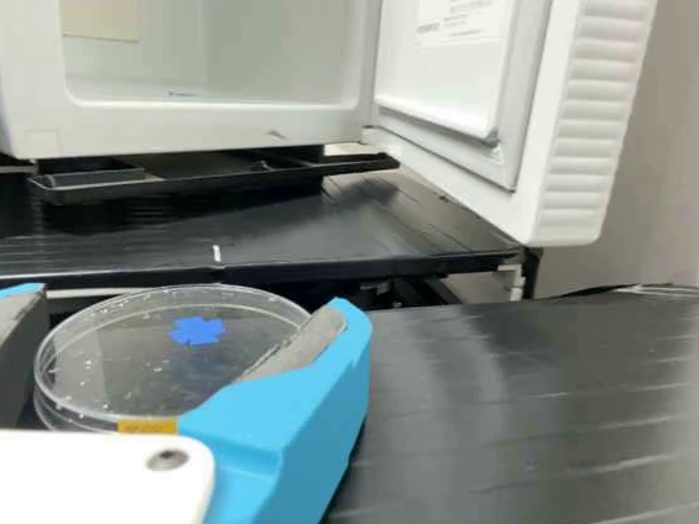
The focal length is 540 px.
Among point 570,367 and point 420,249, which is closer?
point 570,367

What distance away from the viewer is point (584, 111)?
0.730 feet

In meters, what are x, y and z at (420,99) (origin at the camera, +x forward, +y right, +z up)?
(0.390, 0.051, 0.117)

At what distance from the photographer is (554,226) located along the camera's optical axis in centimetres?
23.7

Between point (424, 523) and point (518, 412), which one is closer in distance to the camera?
point (424, 523)

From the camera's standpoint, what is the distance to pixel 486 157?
0.894 feet

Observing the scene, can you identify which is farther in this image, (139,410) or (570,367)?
(570,367)

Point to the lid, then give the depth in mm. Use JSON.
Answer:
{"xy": [131, 357], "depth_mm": 180}

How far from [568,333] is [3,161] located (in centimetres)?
45.7

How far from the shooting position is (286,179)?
0.432 meters

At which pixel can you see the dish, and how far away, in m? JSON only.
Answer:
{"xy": [73, 420], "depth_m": 0.155}

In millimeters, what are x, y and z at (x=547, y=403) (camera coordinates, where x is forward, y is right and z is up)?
(182, 66, -47)

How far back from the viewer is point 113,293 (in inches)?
11.14

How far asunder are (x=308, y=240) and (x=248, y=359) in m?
0.164

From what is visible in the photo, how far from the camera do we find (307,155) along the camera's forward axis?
1.724ft

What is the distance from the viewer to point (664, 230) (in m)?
0.334

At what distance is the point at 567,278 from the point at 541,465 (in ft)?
0.935

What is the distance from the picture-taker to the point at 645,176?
1.137ft

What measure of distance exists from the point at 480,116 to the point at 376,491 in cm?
20.8
